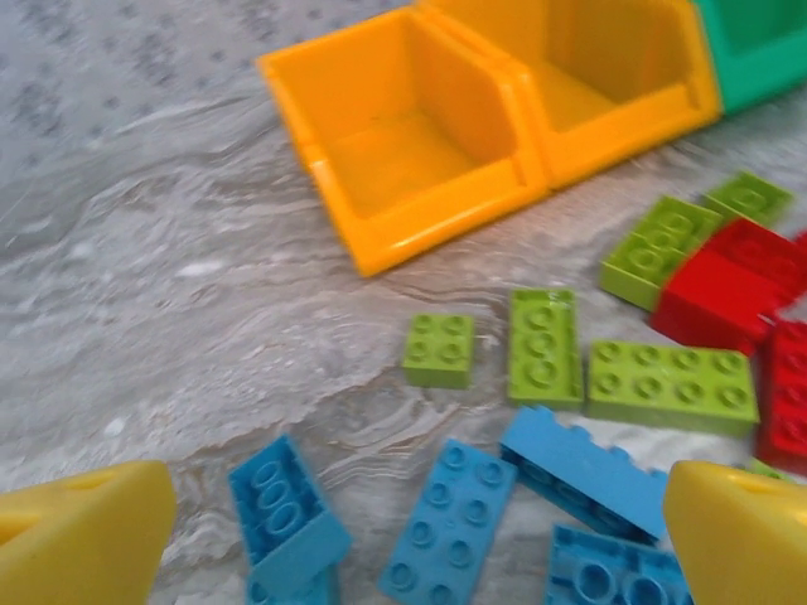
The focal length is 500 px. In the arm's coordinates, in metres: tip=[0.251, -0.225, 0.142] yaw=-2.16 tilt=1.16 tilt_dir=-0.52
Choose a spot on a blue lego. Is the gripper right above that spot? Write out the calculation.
Blue lego: pixel (447, 538)
Where the gripper would land: (462, 597)
Error right in the image ≈ -0.004 m
Error up in the image ≈ 0.020 m
Image right, in the arm's axes = (cos(yaw), sin(yaw)) = (cos(-2.16), sin(-2.16)) = (-0.556, -0.831)
Image up, in the arm's axes = (-sin(yaw), cos(yaw)) = (0.831, -0.556)
Move = error right × image right + error up × image up = -0.004 × (-0.556, -0.831) + 0.020 × (0.831, -0.556) = (0.019, -0.008) m
New position = tip + move = (0.251, -0.225) + (0.019, -0.008) = (0.270, -0.233) m
Distance to move = √(0.019² + (-0.008)²) = 0.021 m
Lined up (within 0.02 m)? 0.021 ≥ 0.02, so no
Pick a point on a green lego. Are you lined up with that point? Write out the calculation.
Green lego: pixel (676, 227)
Where the gripper would land: (462, 597)
Error right in the image ≈ 0.127 m
Error up in the image ≈ 0.172 m
Image right, in the arm's axes = (cos(yaw), sin(yaw)) = (cos(-2.16), sin(-2.16)) = (-0.556, -0.831)
Image up, in the arm's axes = (-sin(yaw), cos(yaw)) = (0.831, -0.556)
Move = error right × image right + error up × image up = 0.127 × (-0.556, -0.831) + 0.172 × (0.831, -0.556) = (0.072, -0.201) m
New position = tip + move = (0.251, -0.225) + (0.072, -0.201) = (0.323, -0.426) m
Distance to move = √(0.072² + (-0.201)²) = 0.214 m
Lined up (within 0.02 m)? 0.214 ≥ 0.02, so no
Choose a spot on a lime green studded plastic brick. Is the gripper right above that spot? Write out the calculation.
Lime green studded plastic brick: pixel (676, 387)
Where the gripper would land: (462, 597)
Error right in the image ≈ 0.096 m
Error up in the image ≈ 0.075 m
Image right, in the arm's axes = (cos(yaw), sin(yaw)) = (cos(-2.16), sin(-2.16)) = (-0.556, -0.831)
Image up, in the arm's axes = (-sin(yaw), cos(yaw)) = (0.831, -0.556)
Move = error right × image right + error up × image up = 0.096 × (-0.556, -0.831) + 0.075 × (0.831, -0.556) = (0.009, -0.121) m
New position = tip + move = (0.251, -0.225) + (0.009, -0.121) = (0.260, -0.346) m
Distance to move = √(0.009² + (-0.121)²) = 0.121 m
Lined up (within 0.02 m)? 0.121 ≥ 0.02, so no
